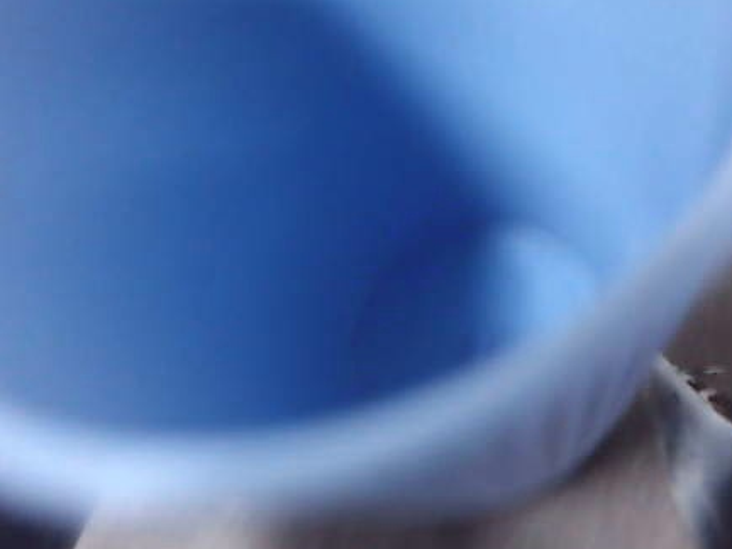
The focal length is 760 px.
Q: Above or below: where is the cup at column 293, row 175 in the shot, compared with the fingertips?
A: Above.
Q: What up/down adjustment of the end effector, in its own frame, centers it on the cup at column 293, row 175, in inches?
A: Up: 1.4in.
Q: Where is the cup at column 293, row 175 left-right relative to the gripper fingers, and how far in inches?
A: Left: 0.6in.
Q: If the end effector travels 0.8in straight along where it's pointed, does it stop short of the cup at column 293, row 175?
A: No.
